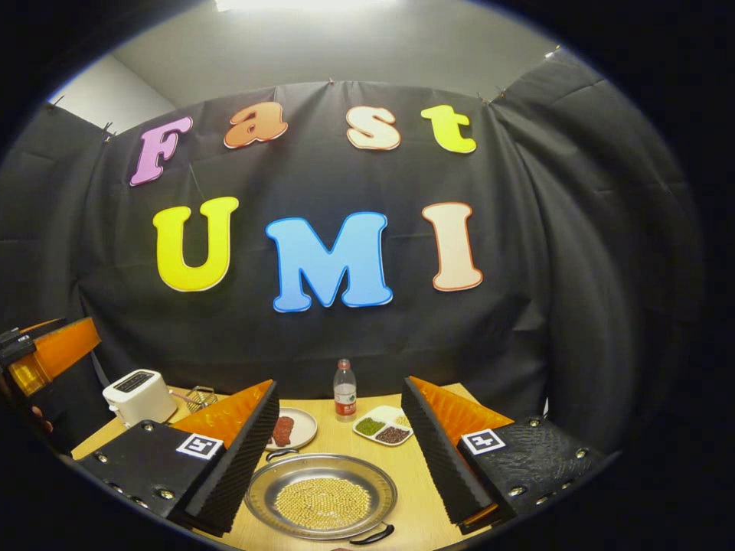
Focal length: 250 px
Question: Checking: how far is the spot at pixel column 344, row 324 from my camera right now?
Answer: Approximately 682 millimeters

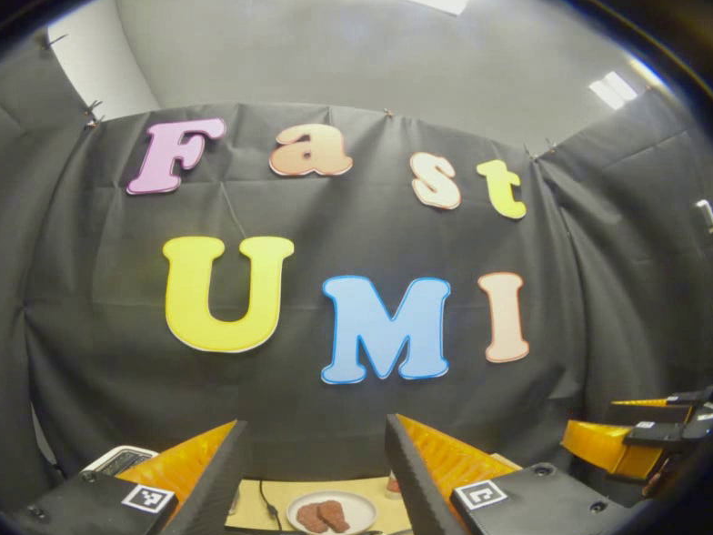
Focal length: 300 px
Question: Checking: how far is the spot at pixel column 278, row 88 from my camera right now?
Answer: Approximately 1906 millimeters

